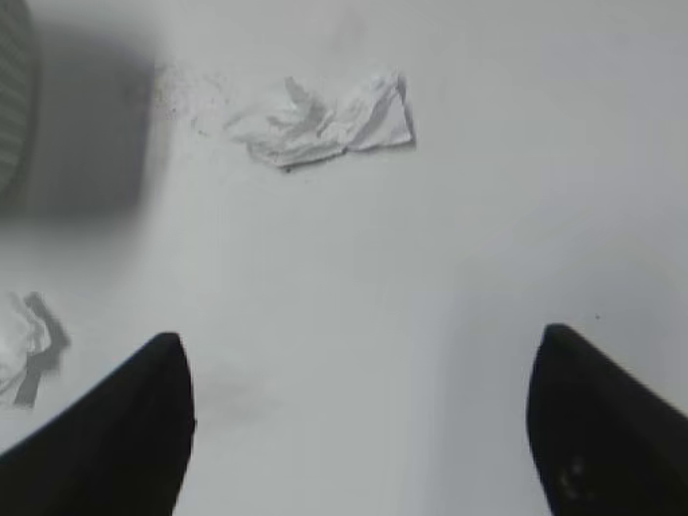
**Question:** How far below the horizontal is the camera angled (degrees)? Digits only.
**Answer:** 87

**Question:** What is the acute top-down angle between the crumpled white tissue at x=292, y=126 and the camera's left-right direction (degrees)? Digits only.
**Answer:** 11

